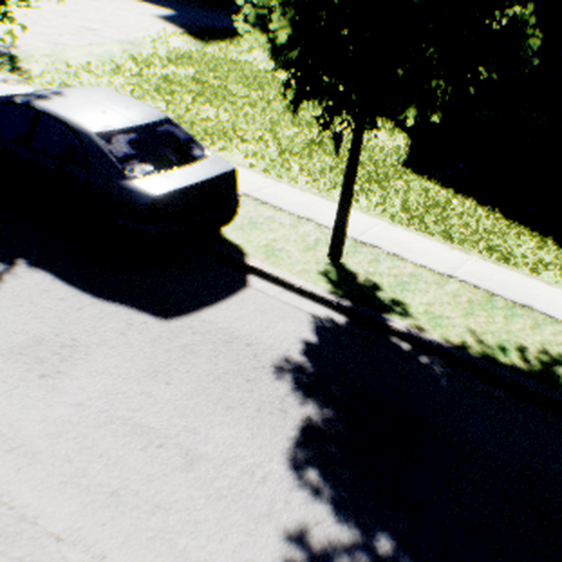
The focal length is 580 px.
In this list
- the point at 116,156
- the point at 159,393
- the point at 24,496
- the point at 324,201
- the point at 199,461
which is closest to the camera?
the point at 24,496

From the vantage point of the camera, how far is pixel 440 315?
783 cm

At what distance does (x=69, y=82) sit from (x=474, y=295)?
1206cm

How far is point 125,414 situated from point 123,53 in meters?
15.8

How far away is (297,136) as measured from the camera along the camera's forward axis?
48.5ft

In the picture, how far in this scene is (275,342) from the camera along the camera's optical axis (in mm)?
6972

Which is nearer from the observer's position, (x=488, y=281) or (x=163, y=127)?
(x=163, y=127)

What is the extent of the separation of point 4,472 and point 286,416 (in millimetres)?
2388

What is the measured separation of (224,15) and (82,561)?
26523mm

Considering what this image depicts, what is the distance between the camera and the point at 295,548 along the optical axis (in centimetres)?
447

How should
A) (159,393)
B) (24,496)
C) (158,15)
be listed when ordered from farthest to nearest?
1. (158,15)
2. (159,393)
3. (24,496)

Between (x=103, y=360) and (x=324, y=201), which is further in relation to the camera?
(x=324, y=201)

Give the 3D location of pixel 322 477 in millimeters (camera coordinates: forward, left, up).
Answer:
(5137, -396, -1786)

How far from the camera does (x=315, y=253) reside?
29.6 ft

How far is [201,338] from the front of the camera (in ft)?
22.5

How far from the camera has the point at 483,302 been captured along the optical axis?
8340 millimetres

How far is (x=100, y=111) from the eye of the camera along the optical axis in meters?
8.33

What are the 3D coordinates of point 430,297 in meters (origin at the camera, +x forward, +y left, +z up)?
(8.27, -2.24, -0.25)

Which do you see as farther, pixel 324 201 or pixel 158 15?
pixel 158 15

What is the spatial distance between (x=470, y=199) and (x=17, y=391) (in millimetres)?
9761

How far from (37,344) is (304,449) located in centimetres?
300

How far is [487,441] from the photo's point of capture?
5779 millimetres

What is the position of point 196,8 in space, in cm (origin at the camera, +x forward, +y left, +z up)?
(2725, 343, 1190)
